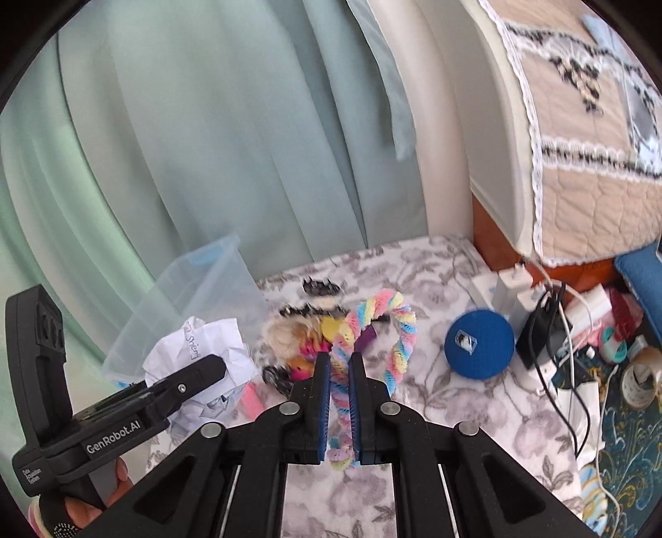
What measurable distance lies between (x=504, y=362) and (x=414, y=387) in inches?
4.35

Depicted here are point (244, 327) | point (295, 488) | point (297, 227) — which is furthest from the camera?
point (297, 227)

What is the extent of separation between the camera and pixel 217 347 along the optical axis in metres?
0.152

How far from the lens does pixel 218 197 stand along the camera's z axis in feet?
1.289

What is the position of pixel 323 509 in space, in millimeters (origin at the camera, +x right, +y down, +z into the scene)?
(-13, 233, 198)

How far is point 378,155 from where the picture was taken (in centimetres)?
35.4

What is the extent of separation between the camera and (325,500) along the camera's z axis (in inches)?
8.11

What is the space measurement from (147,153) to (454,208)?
1.889ft

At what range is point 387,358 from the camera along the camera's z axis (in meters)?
0.321

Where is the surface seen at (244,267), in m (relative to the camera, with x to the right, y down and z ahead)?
(-0.157, -0.042, 0.418)

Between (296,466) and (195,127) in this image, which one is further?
(195,127)

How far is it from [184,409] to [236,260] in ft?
0.965

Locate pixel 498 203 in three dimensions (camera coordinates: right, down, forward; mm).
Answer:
(215, -116, 269)

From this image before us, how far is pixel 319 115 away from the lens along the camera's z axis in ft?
1.017

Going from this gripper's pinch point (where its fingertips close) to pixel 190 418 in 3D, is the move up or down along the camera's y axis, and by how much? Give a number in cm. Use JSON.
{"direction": "down", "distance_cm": 5.1}

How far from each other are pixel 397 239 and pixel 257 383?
0.366 metres

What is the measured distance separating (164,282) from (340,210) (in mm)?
372

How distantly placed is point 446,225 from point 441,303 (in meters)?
0.195

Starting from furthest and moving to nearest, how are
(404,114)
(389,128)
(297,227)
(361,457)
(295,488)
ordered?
(297,227), (389,128), (404,114), (295,488), (361,457)

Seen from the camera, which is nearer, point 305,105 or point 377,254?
point 305,105

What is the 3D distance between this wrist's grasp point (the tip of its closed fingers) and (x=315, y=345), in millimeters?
194

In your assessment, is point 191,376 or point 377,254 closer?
point 191,376

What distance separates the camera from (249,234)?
45.9 cm

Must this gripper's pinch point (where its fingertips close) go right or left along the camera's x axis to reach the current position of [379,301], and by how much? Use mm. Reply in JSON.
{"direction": "right", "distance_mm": 21}

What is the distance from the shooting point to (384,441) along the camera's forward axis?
6.8cm

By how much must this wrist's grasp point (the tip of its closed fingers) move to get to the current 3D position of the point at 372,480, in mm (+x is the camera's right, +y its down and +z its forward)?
(38, 161, 81)

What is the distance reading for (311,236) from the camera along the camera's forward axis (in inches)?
18.40
